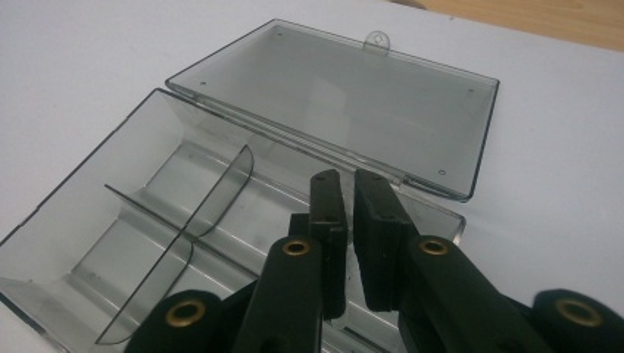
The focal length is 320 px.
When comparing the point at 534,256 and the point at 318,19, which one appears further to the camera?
the point at 318,19

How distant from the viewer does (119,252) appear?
0.187m

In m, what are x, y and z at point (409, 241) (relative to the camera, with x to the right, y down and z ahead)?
(0.022, 0.015, 0.073)

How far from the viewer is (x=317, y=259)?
6.8 cm

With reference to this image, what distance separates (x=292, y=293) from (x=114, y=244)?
175 mm

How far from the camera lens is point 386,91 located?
0.738 ft

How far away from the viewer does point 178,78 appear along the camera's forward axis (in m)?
0.254

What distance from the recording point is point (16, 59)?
0.289 meters

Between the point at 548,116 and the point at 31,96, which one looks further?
the point at 31,96

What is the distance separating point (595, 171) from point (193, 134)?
9.84 inches

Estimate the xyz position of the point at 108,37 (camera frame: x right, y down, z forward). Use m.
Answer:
(-0.187, -0.128, 0.292)

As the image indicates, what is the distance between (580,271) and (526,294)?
3.2cm

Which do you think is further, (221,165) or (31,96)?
(31,96)

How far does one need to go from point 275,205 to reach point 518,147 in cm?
15.5

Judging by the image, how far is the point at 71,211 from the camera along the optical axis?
17.0 cm

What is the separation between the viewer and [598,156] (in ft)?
0.626

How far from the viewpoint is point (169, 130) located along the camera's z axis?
20.7 cm
